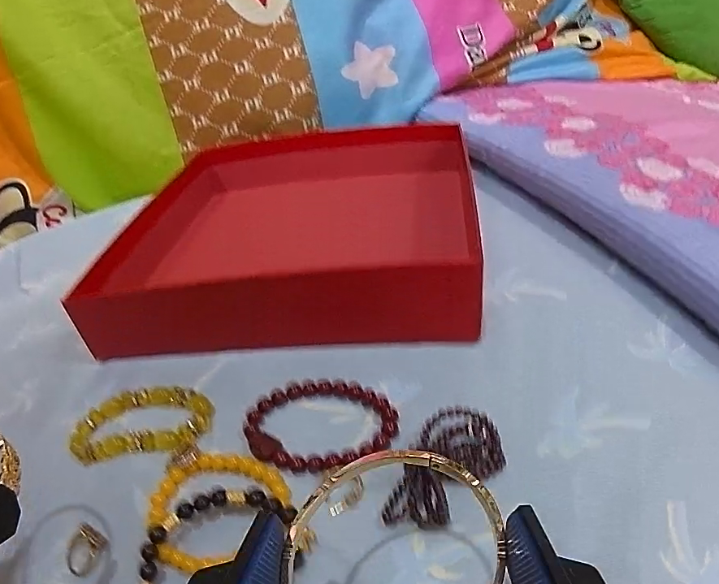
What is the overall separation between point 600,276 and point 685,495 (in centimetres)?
15.9

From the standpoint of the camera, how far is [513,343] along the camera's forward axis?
251 mm

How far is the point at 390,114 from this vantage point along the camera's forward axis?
50.9 cm

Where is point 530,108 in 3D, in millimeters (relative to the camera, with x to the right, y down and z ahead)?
(167, -195, 474)

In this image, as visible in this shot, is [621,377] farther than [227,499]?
Yes

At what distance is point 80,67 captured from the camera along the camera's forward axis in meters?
0.408

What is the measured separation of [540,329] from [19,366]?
0.359 m

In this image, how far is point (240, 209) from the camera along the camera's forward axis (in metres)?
0.438

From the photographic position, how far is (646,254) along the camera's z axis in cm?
26.7

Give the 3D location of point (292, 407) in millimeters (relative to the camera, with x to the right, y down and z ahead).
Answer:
(-32, 55, 236)

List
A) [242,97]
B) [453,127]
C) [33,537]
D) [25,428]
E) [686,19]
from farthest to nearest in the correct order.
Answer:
[686,19] → [242,97] → [453,127] → [25,428] → [33,537]

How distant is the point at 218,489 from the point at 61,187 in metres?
0.424

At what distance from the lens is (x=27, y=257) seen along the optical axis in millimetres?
438

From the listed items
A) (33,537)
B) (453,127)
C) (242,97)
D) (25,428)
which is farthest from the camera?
(242,97)

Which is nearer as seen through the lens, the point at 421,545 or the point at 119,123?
the point at 421,545

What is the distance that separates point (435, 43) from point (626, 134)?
0.224 metres

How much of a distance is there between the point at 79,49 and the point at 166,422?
1.303 feet

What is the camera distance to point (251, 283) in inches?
9.67

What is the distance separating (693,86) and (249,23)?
59.0cm

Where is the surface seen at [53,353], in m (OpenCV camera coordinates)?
(-0.223, 0.033, 0.317)

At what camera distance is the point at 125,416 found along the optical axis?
25.0 cm

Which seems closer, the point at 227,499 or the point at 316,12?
the point at 227,499

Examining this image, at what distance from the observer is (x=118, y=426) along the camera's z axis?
0.801 feet
